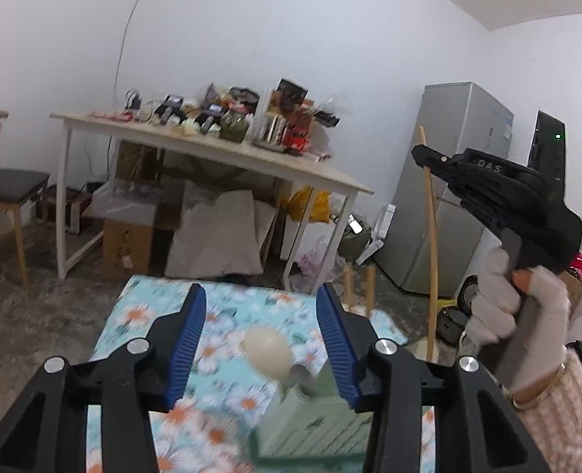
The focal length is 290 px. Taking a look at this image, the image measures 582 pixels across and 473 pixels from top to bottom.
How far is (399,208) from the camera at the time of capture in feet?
7.634

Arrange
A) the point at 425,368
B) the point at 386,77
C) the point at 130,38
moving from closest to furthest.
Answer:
the point at 425,368 < the point at 130,38 < the point at 386,77

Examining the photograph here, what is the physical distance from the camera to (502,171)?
155mm

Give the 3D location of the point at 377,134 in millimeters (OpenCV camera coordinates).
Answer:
(727, -821, 2220)

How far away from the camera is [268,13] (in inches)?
67.56

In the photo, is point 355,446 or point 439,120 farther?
point 439,120

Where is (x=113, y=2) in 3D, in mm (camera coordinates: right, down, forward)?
(-1137, -1580, 1190)

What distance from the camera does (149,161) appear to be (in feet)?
5.591

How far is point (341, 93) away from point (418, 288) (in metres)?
1.624

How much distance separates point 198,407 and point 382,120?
93.42 inches

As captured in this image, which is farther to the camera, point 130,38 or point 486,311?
point 130,38

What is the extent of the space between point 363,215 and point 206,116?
1.610 metres

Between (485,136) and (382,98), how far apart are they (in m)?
0.895

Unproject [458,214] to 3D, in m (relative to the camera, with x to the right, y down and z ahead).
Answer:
(1.258, -0.146, 1.909)

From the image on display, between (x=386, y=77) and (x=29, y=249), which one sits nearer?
(x=29, y=249)

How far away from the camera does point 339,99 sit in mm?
2056

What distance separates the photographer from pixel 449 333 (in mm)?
1579

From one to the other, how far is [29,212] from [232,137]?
4.505ft

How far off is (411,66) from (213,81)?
1.662 metres

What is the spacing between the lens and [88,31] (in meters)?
1.138

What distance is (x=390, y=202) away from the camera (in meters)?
2.454

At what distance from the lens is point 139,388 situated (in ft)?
0.196

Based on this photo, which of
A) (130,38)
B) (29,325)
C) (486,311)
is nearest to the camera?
(486,311)
